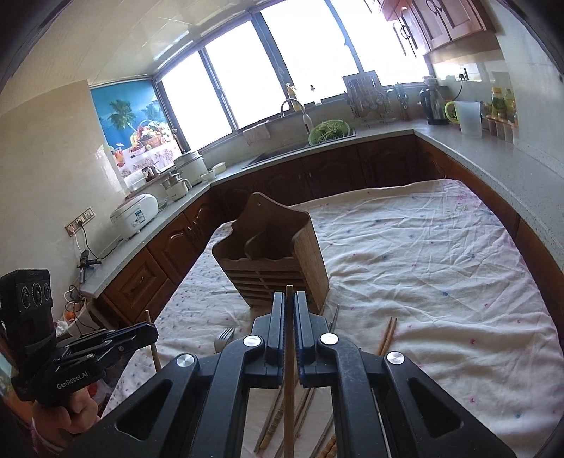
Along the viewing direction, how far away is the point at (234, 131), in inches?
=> About 75.9 in.
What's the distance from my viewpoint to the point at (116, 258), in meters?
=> Maybe 0.923 m.
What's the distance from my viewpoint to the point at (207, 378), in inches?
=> Around 2.5 in.
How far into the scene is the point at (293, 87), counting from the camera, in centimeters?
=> It's roughly 145.6 cm from the lens.
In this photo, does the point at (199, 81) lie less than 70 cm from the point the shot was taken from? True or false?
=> false
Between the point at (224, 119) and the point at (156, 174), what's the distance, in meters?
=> Just about 0.869 m.
